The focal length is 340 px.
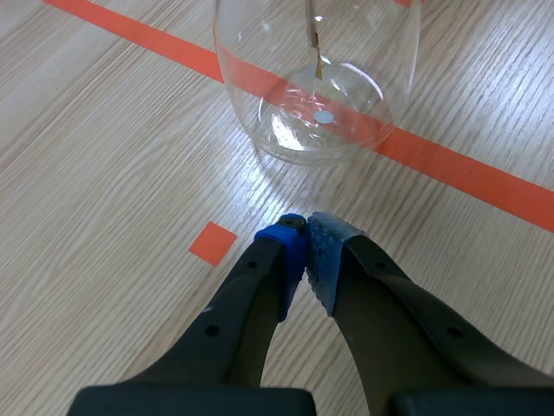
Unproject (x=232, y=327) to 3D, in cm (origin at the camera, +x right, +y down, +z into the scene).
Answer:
(-0.9, 2.2, 6.7)

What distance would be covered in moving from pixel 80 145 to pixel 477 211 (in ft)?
0.810

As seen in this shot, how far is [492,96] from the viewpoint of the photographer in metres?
0.185

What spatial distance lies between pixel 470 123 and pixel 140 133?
20.0 centimetres

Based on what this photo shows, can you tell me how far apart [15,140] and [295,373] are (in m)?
0.257

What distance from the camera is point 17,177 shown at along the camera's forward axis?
0.760 ft

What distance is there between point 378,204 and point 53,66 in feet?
0.932

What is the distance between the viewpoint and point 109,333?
0.172m

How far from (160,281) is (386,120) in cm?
15.2

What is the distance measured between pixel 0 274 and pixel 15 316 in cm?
3.2

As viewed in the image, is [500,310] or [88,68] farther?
[88,68]

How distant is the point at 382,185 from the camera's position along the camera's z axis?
17.6 cm

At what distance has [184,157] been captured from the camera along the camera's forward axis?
8.25 inches

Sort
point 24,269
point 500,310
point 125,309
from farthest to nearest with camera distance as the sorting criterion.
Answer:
point 24,269
point 125,309
point 500,310

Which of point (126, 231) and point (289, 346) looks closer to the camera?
point (289, 346)

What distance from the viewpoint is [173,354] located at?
61 millimetres

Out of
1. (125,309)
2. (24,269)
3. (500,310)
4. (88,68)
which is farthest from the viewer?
(88,68)

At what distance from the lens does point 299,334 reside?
0.154m

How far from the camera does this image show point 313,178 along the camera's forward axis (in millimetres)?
186

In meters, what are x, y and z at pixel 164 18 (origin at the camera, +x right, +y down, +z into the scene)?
(-0.093, -0.159, 0.273)

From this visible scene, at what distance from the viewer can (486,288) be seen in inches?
5.79

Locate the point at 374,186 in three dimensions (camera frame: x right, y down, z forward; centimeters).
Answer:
(4.9, -1.5, 17.7)

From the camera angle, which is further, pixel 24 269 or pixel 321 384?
pixel 24 269
